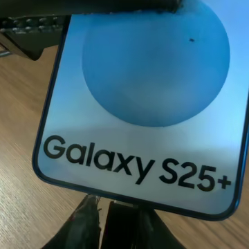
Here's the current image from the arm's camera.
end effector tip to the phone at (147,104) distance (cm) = 4.5
